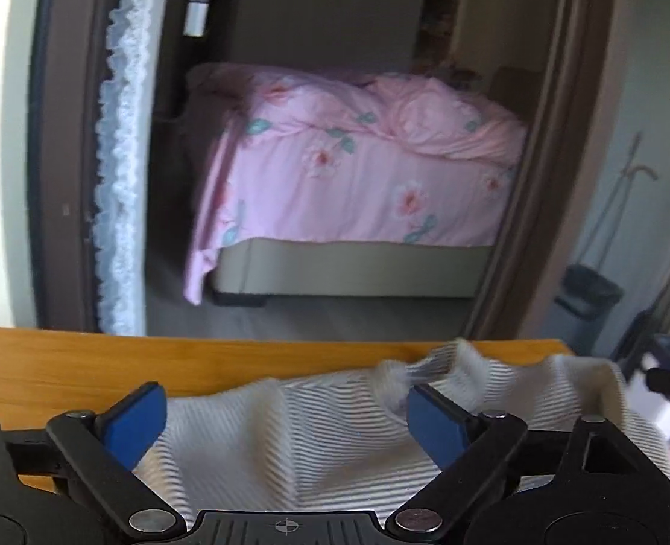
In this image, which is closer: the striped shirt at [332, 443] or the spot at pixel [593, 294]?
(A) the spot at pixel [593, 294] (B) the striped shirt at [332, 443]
B
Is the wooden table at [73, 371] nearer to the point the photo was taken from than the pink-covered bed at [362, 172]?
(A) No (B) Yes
B
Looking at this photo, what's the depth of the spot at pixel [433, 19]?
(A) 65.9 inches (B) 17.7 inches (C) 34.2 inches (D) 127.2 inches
D
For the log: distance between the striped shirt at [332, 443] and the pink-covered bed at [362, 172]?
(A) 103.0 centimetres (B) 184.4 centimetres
A
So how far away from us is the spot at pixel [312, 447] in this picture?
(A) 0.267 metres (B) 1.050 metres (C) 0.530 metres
A
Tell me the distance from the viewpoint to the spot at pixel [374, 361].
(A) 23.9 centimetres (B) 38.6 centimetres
B
